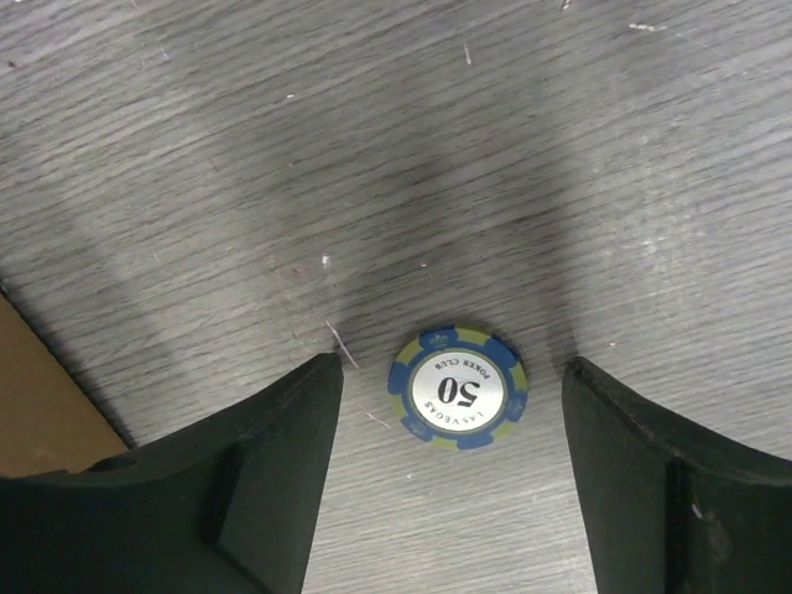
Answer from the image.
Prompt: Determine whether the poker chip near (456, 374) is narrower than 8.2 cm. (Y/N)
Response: Y

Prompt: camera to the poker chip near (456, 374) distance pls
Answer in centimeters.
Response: About 15.2 cm

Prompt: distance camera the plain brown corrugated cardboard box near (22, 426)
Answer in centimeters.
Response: About 14.1 cm

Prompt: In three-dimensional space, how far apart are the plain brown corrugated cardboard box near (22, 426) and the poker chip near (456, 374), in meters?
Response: About 0.117 m

